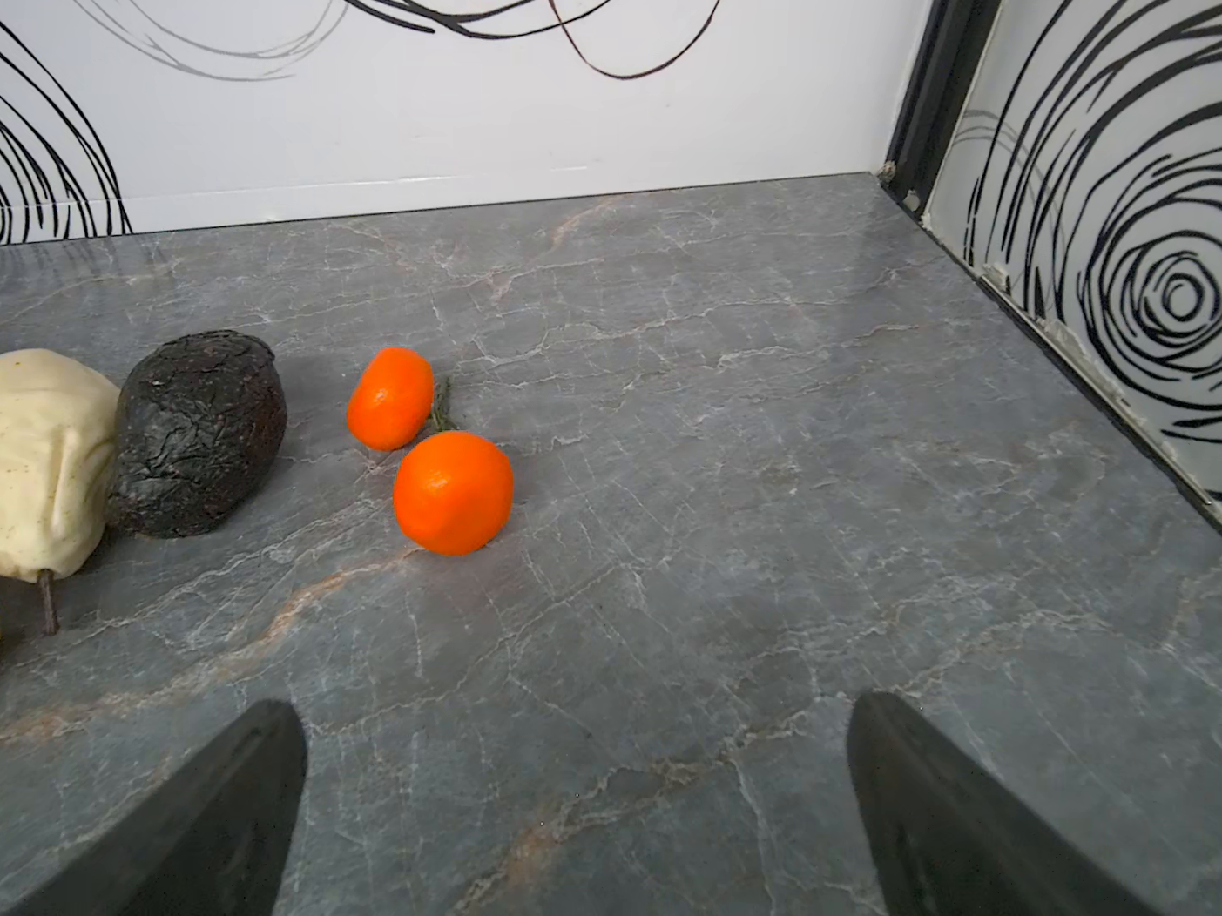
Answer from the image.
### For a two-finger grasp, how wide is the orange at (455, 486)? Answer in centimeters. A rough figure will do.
4 cm

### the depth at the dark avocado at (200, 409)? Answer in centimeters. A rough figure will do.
22 cm

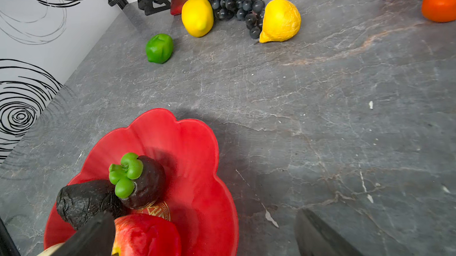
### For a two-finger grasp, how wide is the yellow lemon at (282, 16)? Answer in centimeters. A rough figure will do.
5 cm

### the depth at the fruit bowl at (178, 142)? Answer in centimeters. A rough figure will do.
25 cm

